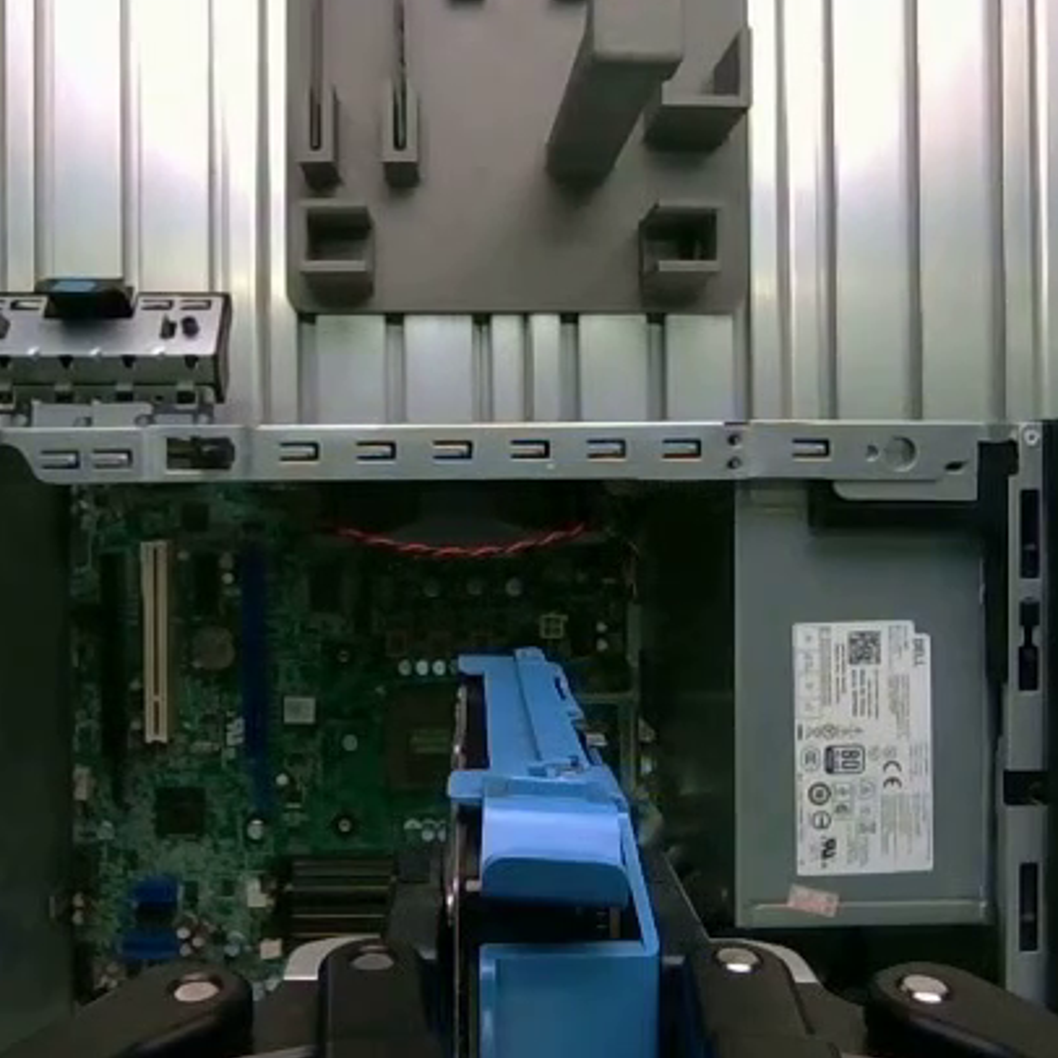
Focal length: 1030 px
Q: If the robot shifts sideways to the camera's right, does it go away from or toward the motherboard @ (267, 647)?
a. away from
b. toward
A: a
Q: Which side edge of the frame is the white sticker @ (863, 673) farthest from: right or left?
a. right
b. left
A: b
